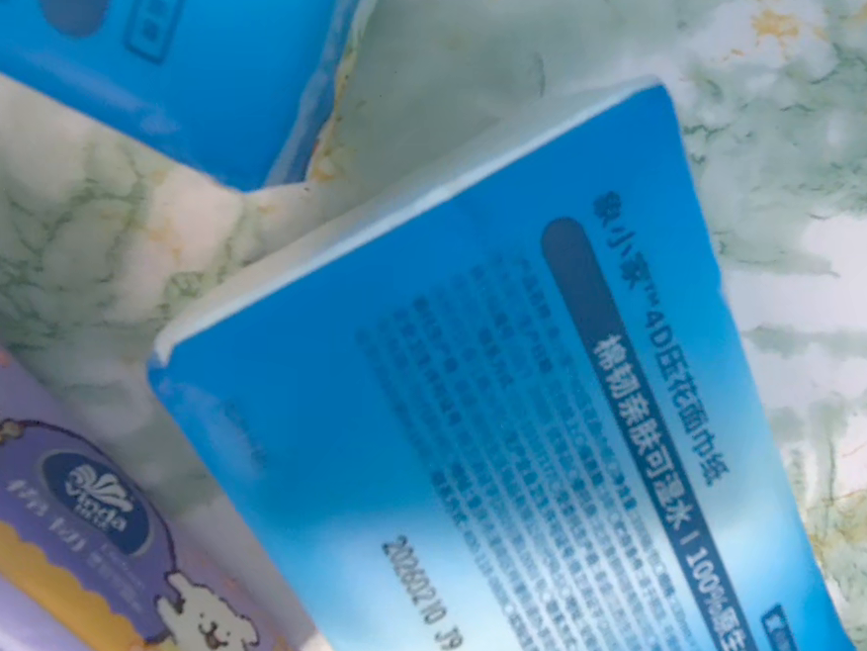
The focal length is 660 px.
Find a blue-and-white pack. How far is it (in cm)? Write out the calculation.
Location: (460, 397)
Endpoints: (324, 631), (752, 379)
Size in the image = √((752 - 324)² + (631 - 379)²) = 497 px
Real size ≈ 7.9 cm
Distance from the camera = focal length × real size / size in the image = 660 × 7.9 / 497 = 10.5 cm
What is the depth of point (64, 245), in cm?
15.0
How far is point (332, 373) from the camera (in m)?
0.096
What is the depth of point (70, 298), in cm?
15.3
